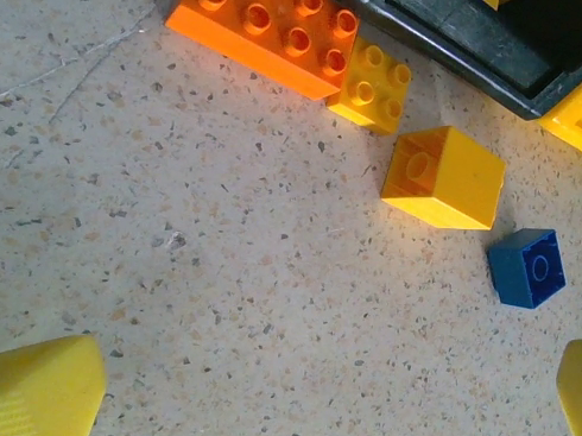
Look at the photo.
- Looking from the camera, should the label 'the blue brick at [526, 266] is on the left of the long orange brick at [260, 12]' be rejected?
- yes
- Suppose the long orange brick at [260, 12] and the blue brick at [526, 266] were shifted, keeping their distances from the camera, so it looked straight through both. Which would be in front, the blue brick at [526, 266] or the long orange brick at [260, 12]?
- the long orange brick
- If a gripper meant to grasp the leftmost of the long orange brick at [260, 12] or the blue brick at [526, 266] in the image slipped onto the other one, which did it end up grasping?
- the blue brick
